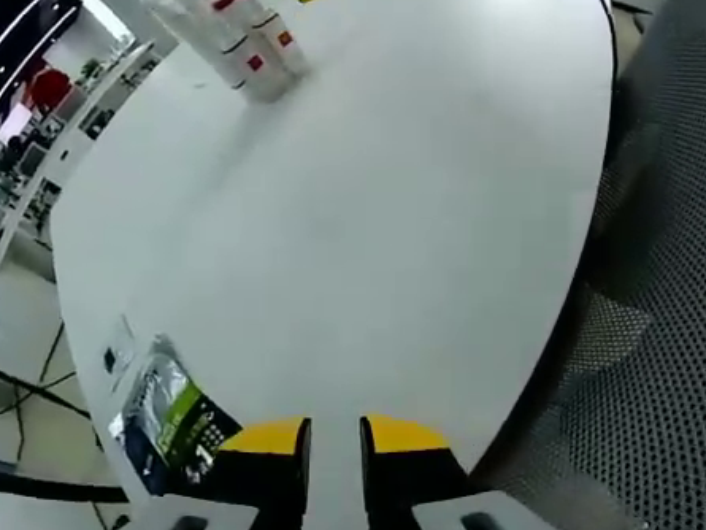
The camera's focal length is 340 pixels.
(1) Which would the camera see as farther away: the spot at pixel column 402, row 245 or the spot at pixel column 456, row 99? Answer in a sentence.
Solution: That would be the spot at pixel column 456, row 99.
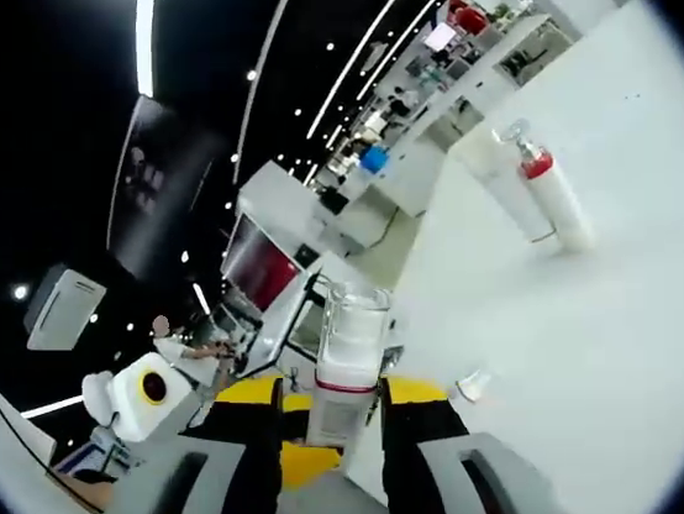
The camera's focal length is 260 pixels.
(2) Which would the camera see as farther away: the spot at pixel column 367, row 199 or the spot at pixel column 485, row 75? Answer in a sentence.
Solution: That would be the spot at pixel column 367, row 199.
